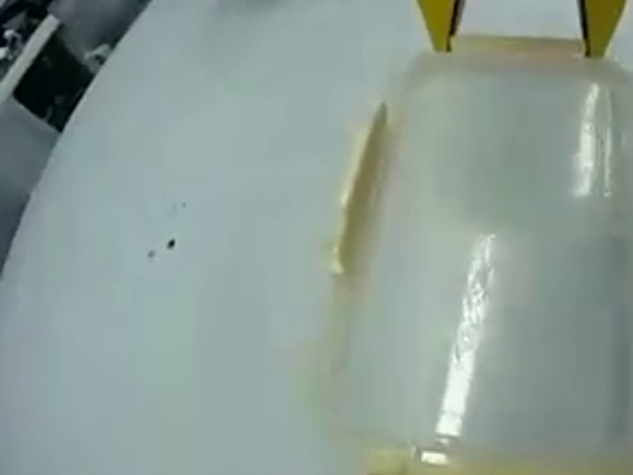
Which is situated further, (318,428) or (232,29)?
(232,29)

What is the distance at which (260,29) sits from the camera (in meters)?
0.608

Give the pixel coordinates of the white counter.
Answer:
(158,318)

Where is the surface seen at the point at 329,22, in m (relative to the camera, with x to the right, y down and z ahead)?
(-0.001, -0.262, 0.525)

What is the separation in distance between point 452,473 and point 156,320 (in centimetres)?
39.1

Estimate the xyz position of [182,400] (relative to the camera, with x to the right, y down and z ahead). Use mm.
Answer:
(-128, 137, 382)

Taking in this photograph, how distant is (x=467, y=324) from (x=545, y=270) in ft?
0.134

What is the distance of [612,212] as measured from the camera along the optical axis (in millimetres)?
168

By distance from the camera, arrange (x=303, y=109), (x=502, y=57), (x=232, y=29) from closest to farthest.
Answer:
(x=502, y=57) < (x=303, y=109) < (x=232, y=29)

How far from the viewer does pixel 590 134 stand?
175 millimetres

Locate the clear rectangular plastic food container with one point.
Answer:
(500, 296)

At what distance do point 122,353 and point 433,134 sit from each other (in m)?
0.404

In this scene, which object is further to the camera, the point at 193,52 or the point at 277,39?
the point at 193,52

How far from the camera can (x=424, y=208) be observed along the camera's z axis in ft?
0.641

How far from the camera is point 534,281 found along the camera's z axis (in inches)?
6.94

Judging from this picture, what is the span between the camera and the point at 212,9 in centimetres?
74.8

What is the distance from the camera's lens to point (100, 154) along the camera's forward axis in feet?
2.304

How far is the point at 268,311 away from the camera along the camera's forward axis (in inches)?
14.49

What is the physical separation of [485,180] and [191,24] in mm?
752
